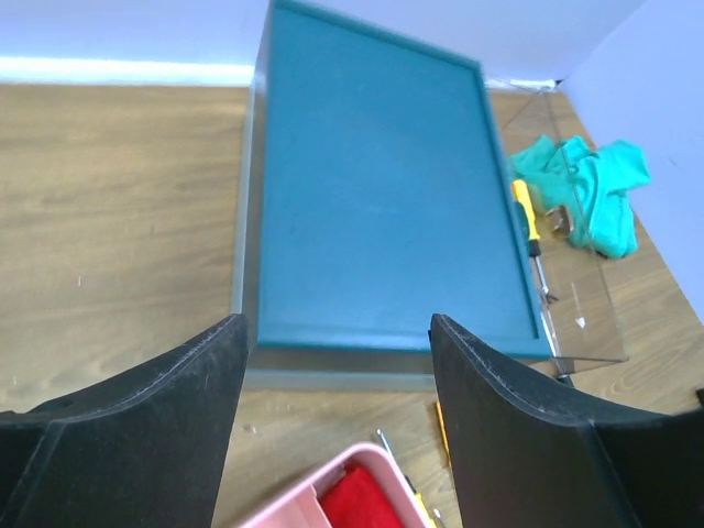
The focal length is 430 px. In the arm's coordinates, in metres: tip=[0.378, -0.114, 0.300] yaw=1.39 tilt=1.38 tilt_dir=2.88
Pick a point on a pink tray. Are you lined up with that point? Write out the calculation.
Pink tray: at (297, 508)
Where the gripper would land if it went straight down: (231, 429)
Offset right in the picture: about 0.062 m
Offset up in the picture: about -0.063 m
Picture right, in the arm's axes = (cos(yaw), sin(yaw)) = (cos(1.39), sin(1.39)) = (0.180, 0.984)
Picture up, in the arm's axes = (-sin(yaw), cos(yaw)) = (-0.984, 0.180)
Move = offset right * picture right + offset up * picture up = 0.062 * (0.180, 0.984) + (-0.063) * (-0.984, 0.180) = (0.073, 0.050) m
Target = tip + move = (0.378, -0.114) + (0.073, 0.050) = (0.451, -0.064) m
Length of the move = sqrt(0.073^2 + 0.050^2) = 0.088 m
Lined up (within 0.02 m)? 0.088 >= 0.02, so no
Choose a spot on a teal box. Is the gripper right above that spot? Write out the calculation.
Teal box: at (380, 222)
Where the gripper would land if it went straight down: (231, 429)
Offset right in the picture: about 0.073 m
Offset up in the picture: about 0.132 m
Picture right, in the arm's axes = (cos(yaw), sin(yaw)) = (cos(1.39), sin(1.39)) = (0.180, 0.984)
Picture up, in the arm's axes = (-sin(yaw), cos(yaw)) = (-0.984, 0.180)
Move = offset right * picture right + offset up * picture up = 0.073 * (0.180, 0.984) + 0.132 * (-0.984, 0.180) = (-0.117, 0.096) m
Target = tip + move = (0.378, -0.114) + (-0.117, 0.096) = (0.261, -0.018) m
Length of the move = sqrt((-0.117)^2 + 0.096^2) = 0.151 m
Lined up (within 0.02 m)? 0.151 >= 0.02, so no
